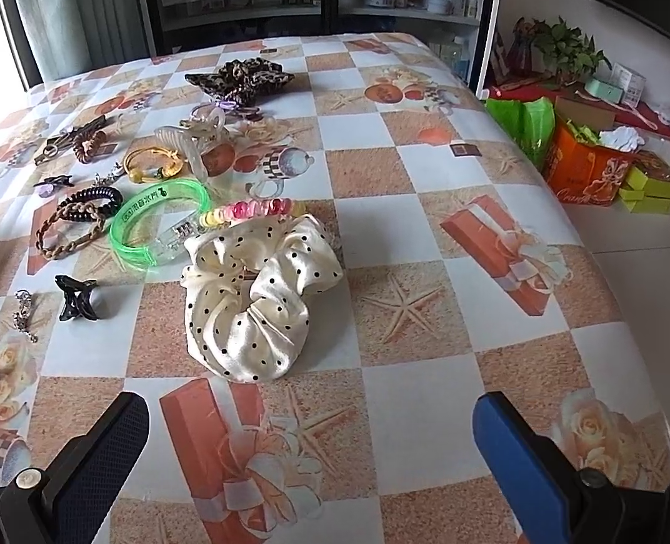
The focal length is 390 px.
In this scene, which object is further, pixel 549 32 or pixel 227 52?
pixel 549 32

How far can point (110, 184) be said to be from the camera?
0.295 meters

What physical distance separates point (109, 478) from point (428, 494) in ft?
0.440

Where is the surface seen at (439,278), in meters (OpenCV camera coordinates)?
(0.064, 0.004, 0.229)

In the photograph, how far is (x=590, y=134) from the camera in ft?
3.517

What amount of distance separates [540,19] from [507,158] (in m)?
1.340

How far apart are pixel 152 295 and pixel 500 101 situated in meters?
1.174

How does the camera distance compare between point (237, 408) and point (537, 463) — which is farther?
point (237, 408)

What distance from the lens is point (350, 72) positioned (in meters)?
0.441

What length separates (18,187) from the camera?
304 millimetres

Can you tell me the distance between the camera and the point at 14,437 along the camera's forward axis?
14.9 centimetres

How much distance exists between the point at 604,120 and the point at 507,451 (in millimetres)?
1554

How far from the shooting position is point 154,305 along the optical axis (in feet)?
0.705

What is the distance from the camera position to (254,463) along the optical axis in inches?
6.28

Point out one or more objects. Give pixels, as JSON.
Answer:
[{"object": "bead bracelet", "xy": [251, 212]}]

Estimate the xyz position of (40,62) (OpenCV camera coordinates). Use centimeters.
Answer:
(-55.0, -41.2, 49.0)

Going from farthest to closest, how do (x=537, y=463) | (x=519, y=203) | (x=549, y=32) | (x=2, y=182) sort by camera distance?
(x=549, y=32) > (x=2, y=182) > (x=519, y=203) > (x=537, y=463)

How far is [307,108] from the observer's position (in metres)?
0.375
